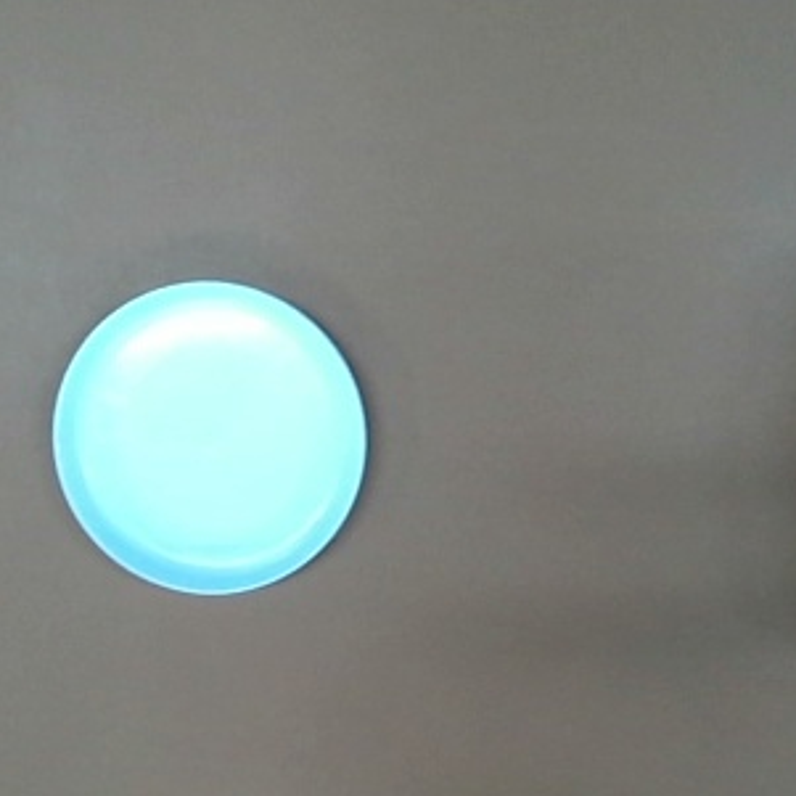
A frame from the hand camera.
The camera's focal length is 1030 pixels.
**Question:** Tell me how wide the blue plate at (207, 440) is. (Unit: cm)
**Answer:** 18.8 centimeters.

